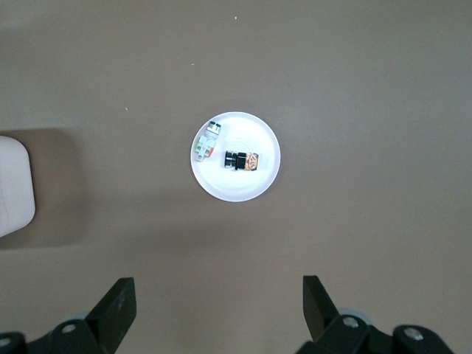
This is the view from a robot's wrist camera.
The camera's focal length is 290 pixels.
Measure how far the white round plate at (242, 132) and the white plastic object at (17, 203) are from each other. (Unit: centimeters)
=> approx 46.4 cm
